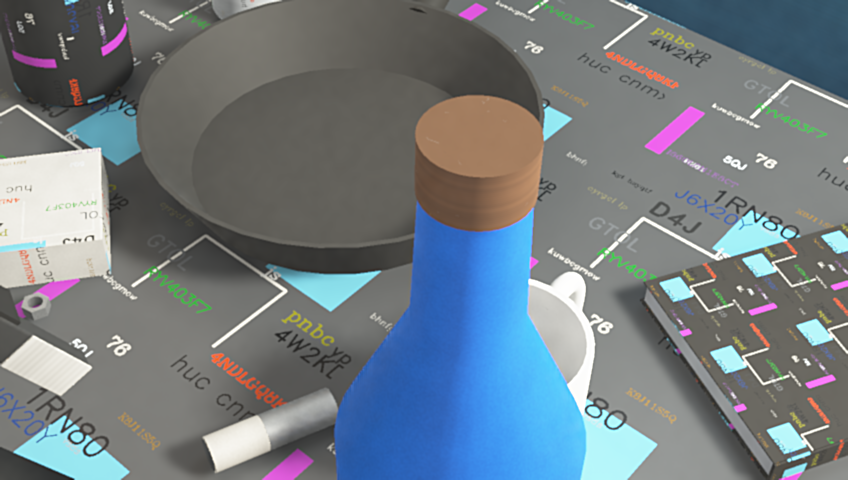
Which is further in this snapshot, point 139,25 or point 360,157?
point 139,25

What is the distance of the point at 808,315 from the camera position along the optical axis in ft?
2.035

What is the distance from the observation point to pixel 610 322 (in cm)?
63.5

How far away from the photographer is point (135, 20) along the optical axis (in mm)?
832

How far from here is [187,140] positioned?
722 millimetres

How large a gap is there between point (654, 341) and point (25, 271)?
34.2cm

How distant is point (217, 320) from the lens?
2.070 ft

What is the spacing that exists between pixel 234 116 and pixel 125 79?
0.266 ft

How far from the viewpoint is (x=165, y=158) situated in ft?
2.246

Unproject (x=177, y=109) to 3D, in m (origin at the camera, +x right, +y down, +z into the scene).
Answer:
(-0.152, -0.080, 0.721)

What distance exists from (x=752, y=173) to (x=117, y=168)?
1.281ft

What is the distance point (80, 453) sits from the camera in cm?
56.8

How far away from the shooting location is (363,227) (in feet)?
2.226

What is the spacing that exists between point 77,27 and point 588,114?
326mm

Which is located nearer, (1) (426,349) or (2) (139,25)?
(1) (426,349)

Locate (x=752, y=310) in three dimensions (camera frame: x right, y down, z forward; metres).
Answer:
(0.174, 0.037, 0.622)

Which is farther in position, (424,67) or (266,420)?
(424,67)
